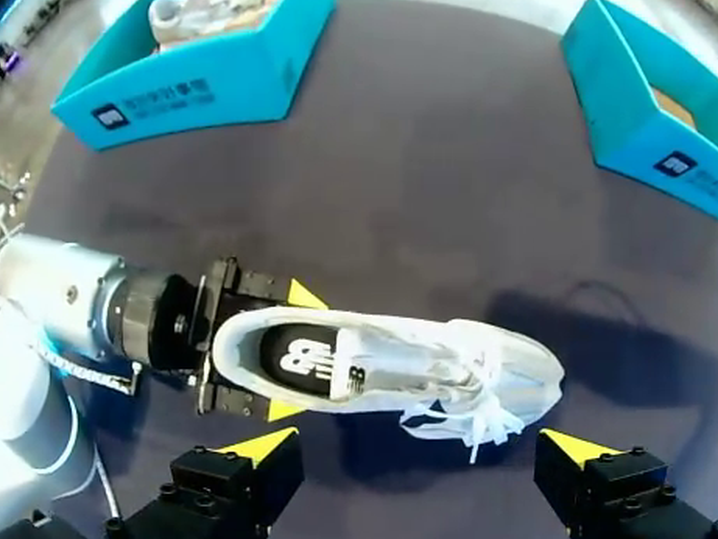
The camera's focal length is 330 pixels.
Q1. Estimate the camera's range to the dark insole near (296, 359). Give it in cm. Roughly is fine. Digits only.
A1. 26

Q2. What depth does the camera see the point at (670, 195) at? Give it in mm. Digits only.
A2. 333

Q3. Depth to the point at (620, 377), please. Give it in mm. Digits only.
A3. 277

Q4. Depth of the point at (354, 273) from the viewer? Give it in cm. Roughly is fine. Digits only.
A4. 32

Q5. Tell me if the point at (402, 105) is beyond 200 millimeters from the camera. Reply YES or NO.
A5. YES

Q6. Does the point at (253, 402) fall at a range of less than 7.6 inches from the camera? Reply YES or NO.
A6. NO

